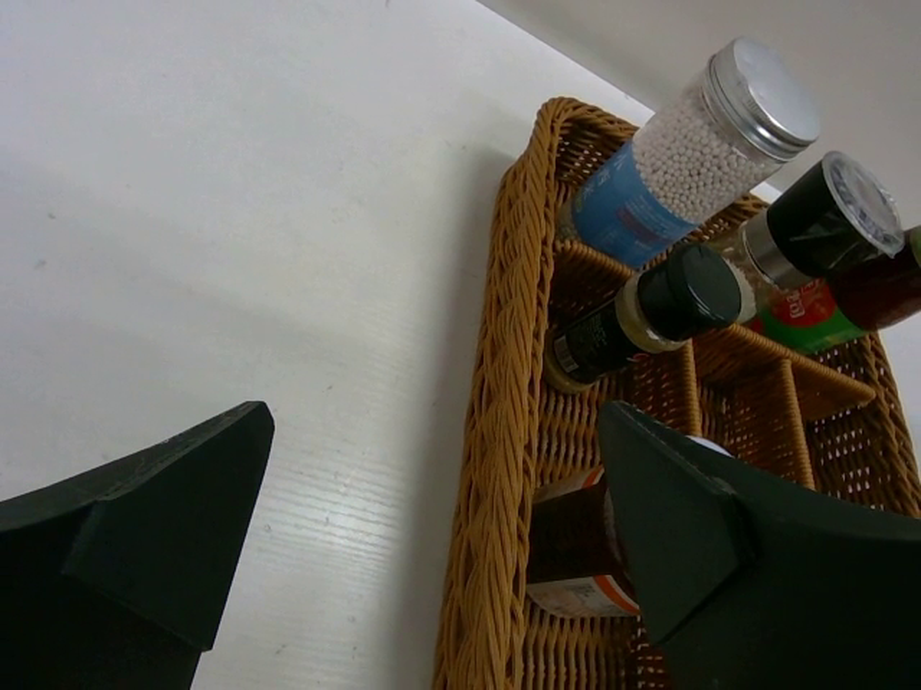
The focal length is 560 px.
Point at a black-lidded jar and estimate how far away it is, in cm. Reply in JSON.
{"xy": [688, 295], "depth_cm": 23.2}
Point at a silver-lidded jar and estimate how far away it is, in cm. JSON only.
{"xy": [743, 118], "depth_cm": 23.6}
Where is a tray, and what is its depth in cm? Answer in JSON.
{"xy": [820, 423], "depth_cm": 40.0}
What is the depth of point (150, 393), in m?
0.23
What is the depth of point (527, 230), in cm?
28.3
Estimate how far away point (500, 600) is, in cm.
19.7
